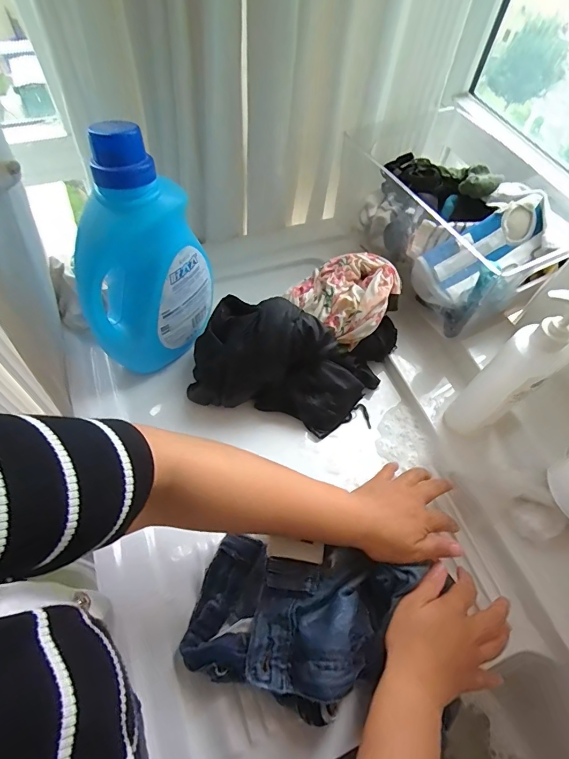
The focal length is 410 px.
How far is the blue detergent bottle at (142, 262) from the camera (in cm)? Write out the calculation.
Edges: (93, 124), (173, 363)
Real size ≈ 30.5 cm
Apparent size = √((173 - 93)² + (363 - 124)²) = 252 px
Depth = focal length · real size / apparent size = 410 · 30.5 / 252 = 49.6 cm
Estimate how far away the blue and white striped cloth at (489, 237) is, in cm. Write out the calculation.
Edges: (424, 302), (545, 197)
Real size ≈ 22.2 cm
Apparent size = √((545 - 424)² + (302 - 197)²) = 160 px
Depth = focal length · real size / apparent size = 410 · 22.2 / 160 = 56.9 cm
